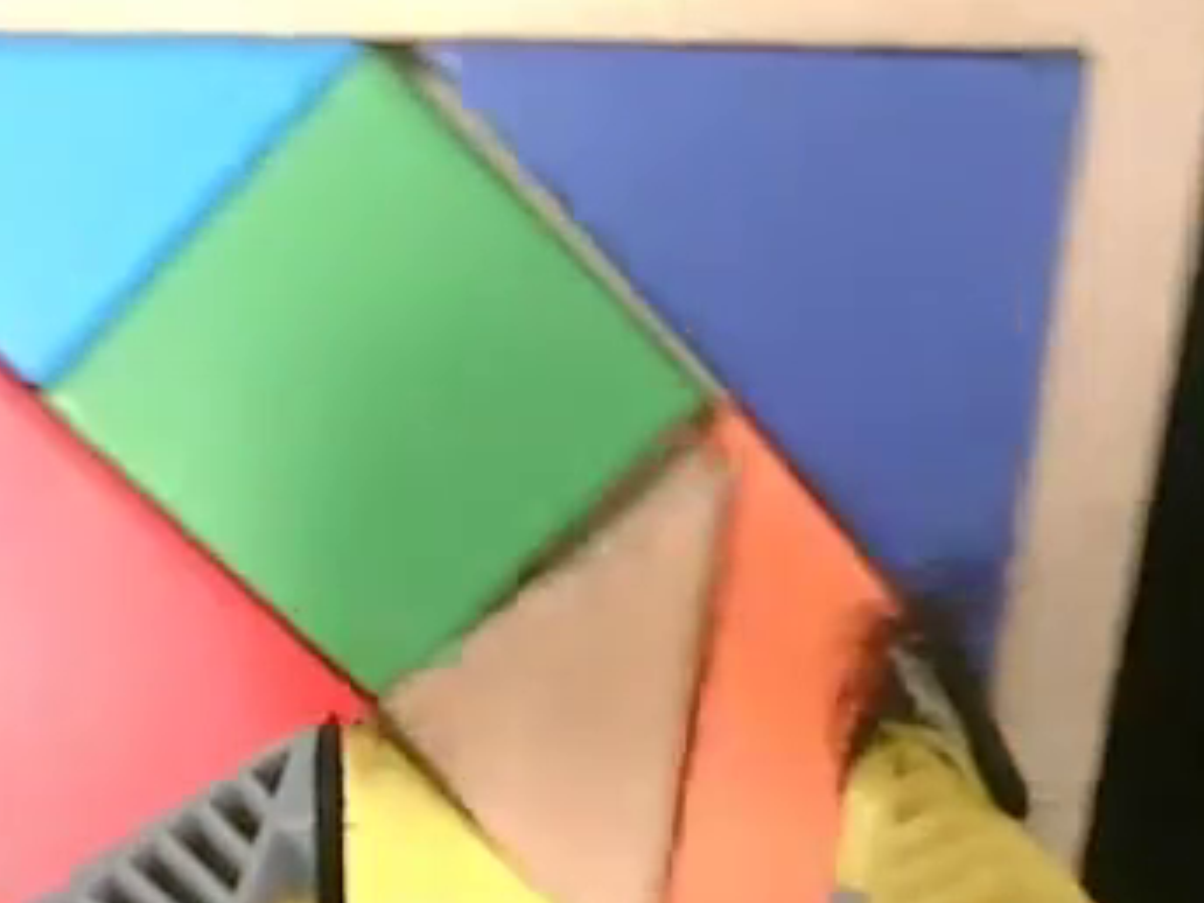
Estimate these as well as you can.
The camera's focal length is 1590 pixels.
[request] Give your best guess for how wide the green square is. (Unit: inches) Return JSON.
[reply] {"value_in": 1.4}
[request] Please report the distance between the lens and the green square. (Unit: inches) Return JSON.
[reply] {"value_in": 4.7}
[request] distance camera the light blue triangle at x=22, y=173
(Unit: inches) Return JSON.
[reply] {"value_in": 4.6}
